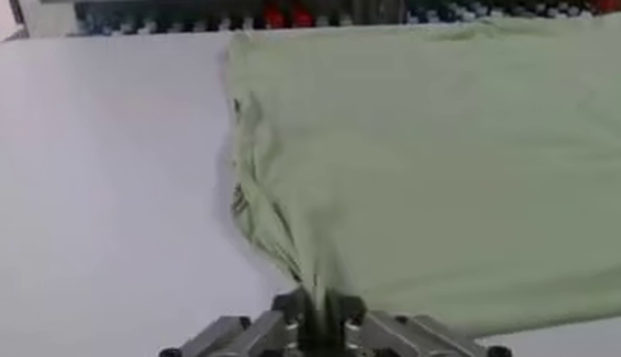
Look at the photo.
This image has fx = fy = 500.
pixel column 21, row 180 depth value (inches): 12.6
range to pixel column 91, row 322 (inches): 8.7
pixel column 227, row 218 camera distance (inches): 11.4
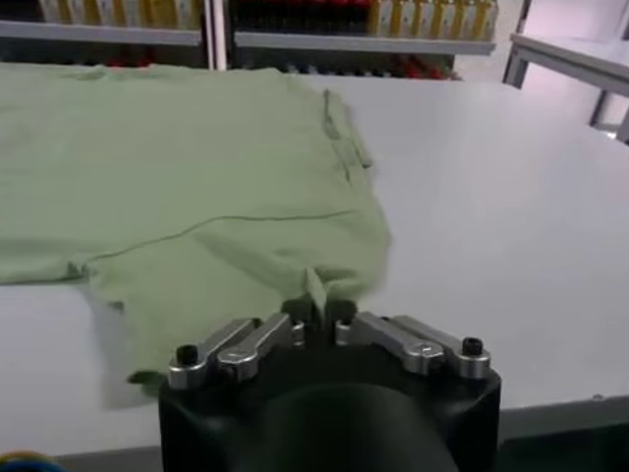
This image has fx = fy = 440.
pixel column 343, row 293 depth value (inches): 10.2
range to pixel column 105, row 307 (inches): 9.5
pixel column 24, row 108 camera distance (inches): 18.1
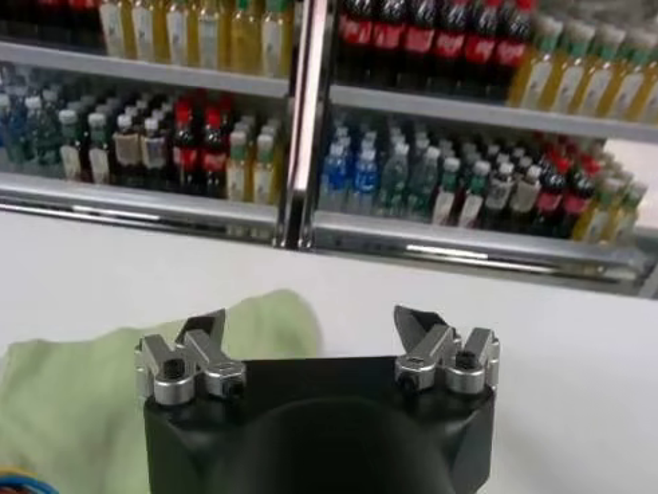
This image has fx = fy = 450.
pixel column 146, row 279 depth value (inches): 11.3
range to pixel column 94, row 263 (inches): 11.5
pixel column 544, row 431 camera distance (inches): 9.1
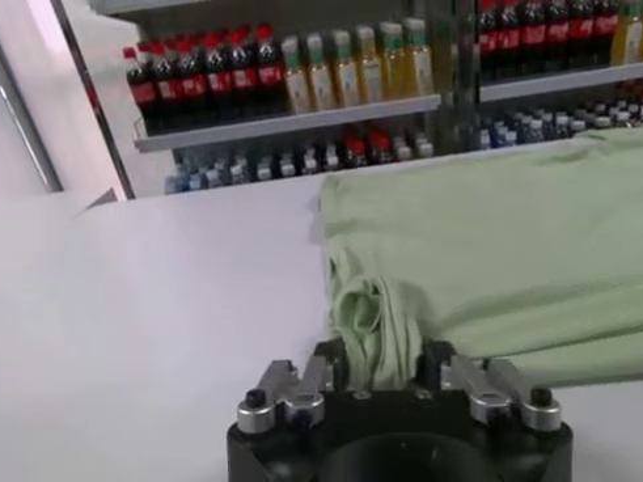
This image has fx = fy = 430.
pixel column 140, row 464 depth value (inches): 7.3
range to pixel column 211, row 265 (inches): 12.6
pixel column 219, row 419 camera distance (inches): 7.7
